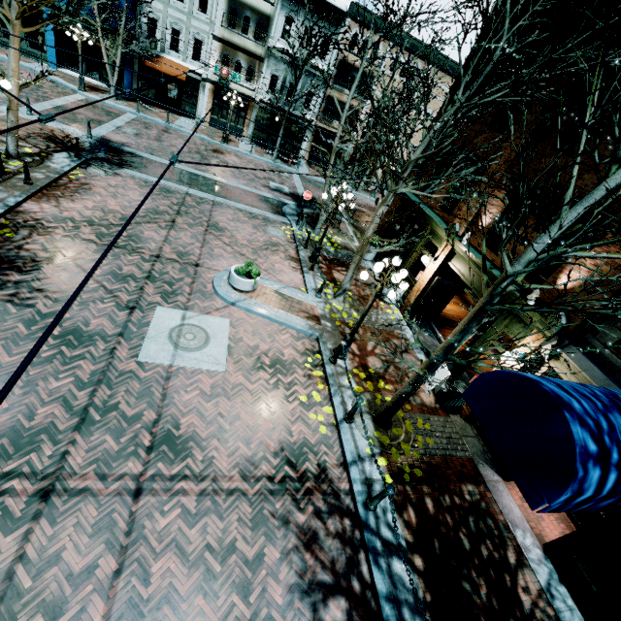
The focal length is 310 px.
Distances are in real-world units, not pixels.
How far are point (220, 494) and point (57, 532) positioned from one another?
2411 millimetres

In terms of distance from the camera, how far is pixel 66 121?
16.8m

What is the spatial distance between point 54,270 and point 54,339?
8.69ft

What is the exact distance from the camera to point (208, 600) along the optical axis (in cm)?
468

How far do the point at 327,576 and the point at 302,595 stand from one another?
540mm

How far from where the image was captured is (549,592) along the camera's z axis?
6.53 m

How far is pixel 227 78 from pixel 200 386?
61.9ft

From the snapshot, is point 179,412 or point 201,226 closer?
point 179,412

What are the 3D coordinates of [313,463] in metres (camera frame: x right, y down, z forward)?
(0.08, 3.43, 6.97)

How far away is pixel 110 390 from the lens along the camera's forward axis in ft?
21.5

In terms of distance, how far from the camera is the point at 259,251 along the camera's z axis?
13547 millimetres

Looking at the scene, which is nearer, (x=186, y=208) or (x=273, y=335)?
(x=273, y=335)

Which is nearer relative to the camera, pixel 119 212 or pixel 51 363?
pixel 51 363

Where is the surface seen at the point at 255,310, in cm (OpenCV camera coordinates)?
(-178, 2, 1009)

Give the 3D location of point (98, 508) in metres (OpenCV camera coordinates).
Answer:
(-3.43, 3.21, 5.03)

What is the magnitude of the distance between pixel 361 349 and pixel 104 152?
1580cm

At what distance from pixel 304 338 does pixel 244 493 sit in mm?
5061

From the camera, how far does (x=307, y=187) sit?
2416 centimetres

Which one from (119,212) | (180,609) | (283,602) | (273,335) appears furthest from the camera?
(119,212)

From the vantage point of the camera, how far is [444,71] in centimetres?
2731

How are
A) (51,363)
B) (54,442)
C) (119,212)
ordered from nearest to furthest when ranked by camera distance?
1. (54,442)
2. (51,363)
3. (119,212)

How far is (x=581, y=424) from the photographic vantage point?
4.08 meters

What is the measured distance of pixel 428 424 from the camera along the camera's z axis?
8.98 meters
